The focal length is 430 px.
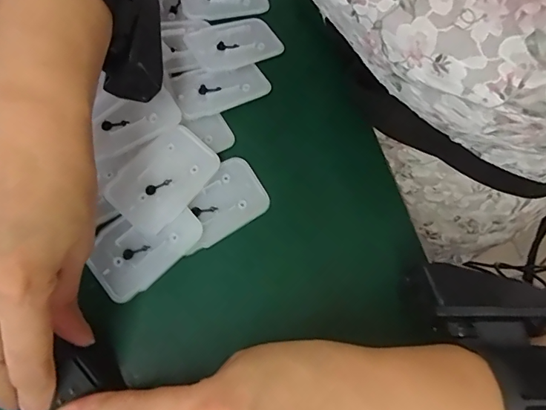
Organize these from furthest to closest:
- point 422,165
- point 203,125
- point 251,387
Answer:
point 422,165, point 203,125, point 251,387

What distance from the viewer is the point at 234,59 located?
12.25 inches

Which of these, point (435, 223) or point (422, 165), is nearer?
point (422, 165)

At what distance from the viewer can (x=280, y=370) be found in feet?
0.653

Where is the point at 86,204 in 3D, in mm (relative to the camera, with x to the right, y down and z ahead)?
(-83, 0, 184)

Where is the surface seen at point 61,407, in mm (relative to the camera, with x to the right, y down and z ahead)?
(-104, 99, 203)

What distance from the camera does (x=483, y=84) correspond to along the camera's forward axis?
0.604 feet

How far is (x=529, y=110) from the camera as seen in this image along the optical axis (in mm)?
180

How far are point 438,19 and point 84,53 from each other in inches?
5.97

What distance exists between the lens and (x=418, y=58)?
198mm

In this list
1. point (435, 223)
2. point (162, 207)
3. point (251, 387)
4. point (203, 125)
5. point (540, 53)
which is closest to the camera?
point (540, 53)

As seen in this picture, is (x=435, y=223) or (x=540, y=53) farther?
(x=435, y=223)

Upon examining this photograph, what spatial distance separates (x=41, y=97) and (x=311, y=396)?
0.566 feet

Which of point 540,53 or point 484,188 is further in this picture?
point 484,188

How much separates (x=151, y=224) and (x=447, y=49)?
0.179 m

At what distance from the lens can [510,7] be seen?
0.164 m

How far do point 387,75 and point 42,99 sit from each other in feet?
0.568

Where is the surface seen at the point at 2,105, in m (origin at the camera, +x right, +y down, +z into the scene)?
(-0.117, -0.043, 0.172)

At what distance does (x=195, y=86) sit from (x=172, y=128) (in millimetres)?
47

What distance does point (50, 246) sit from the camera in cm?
16.7

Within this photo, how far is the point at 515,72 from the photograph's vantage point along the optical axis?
173 mm

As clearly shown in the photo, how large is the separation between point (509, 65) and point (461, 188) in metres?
0.219

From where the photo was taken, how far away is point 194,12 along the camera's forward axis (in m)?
0.326
